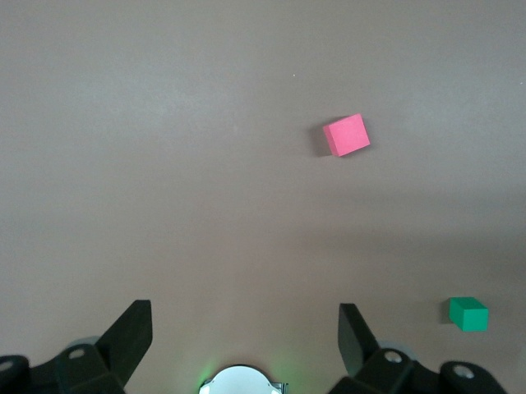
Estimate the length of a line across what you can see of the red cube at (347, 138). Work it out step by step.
Real size ≈ 6.1 cm
Edges: (340, 119), (352, 151)
Apparent size = √((352 − 340)² + (151 − 119)²) = 34 px
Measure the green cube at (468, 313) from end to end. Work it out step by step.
Real size ≈ 7.0 cm
Edges: (468, 297), (468, 332)
Apparent size = 332 − 297 = 35 px
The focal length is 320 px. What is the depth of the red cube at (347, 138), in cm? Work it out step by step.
Distance from the camera = focal length × real size / apparent size = 320 × 6.1 / 34 = 57.4 cm
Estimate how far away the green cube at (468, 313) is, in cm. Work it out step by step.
Distance from the camera = focal length × real size / apparent size = 320 × 7.0 / 35 = 64.0 cm
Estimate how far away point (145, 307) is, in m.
0.15
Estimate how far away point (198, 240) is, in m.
0.67
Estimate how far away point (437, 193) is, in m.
0.64
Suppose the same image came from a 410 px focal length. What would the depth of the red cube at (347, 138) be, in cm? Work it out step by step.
Distance from the camera = focal length × real size / apparent size = 410 × 6.1 / 34 = 73.6 cm
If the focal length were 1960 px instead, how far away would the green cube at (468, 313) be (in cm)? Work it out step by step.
Distance from the camera = focal length × real size / apparent size = 1960 × 7.0 / 35 = 392.0 cm
